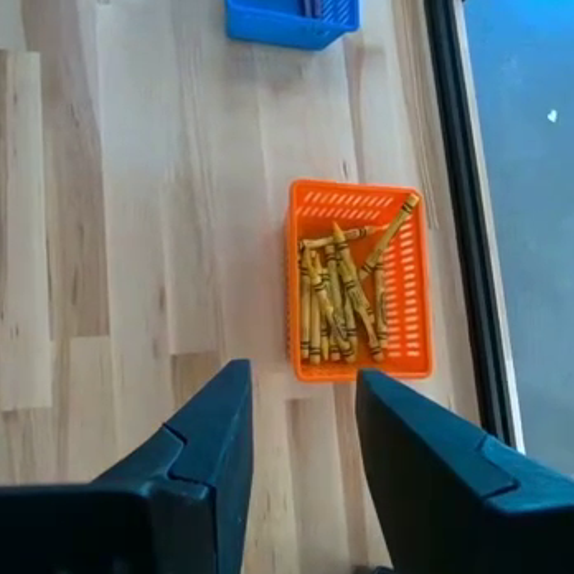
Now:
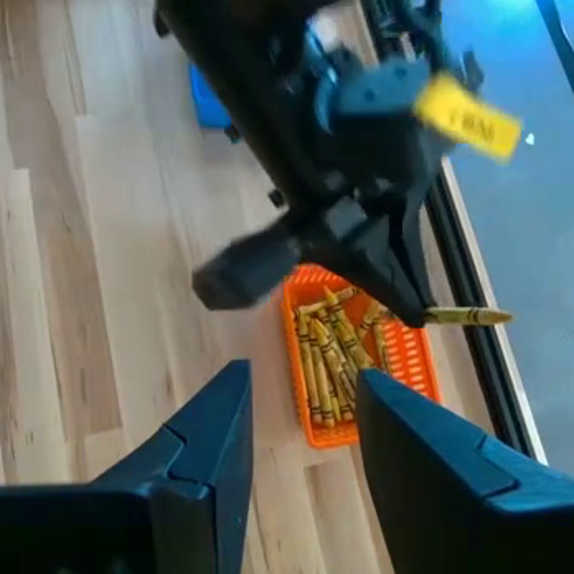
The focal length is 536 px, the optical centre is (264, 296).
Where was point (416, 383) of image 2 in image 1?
[410, 332]
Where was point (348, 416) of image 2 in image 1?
[336, 357]
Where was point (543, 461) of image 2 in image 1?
[518, 426]
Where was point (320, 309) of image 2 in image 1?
[327, 245]
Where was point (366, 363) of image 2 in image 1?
[363, 307]
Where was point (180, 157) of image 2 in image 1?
[202, 66]
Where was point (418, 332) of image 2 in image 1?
[420, 281]
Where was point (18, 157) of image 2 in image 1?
[31, 39]
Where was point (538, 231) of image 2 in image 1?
[543, 212]
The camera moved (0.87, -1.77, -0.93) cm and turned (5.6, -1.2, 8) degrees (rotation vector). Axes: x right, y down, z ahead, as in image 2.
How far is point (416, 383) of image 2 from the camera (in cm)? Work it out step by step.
Same point in image 1: (410, 332)
Lens distortion: small
Without the rotation = (410, 332) rotated by (-5.6, 1.2, -8) degrees = (431, 363)
Parallax in y = 363 − 383 = -20 px
Pixels from centre = 363 − 296 = 67 px
Depth = (focal length × move down − pixels from centre × move ahead) ÷ parallax = (536 × (-1.77) − 67 × (-0.93)) ÷ (-20) = (-948.72 − (-62.31)) ÷ (-20) = -886.41 ÷ (-20) = 44.3 cm
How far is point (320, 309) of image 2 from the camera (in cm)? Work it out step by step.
Same point in image 1: (327, 245)
Lens distortion: small
Without the rotation = (327, 245) rotated by (-5.6, 1.2, -8) degrees = (334, 288)
Parallax in y = 288 − 309 = -21 px
Pixels from centre = 288 − 296 = -8 px
Depth = (focal length × move down − pixels from centre × move ahead) ÷ parallax = (536 × (-1.77) − (-8) × (-0.93)) ÷ (-21) = (-948.72 − 7.44) ÷ (-21) = -956.16 ÷ (-21) = 45.5 cm
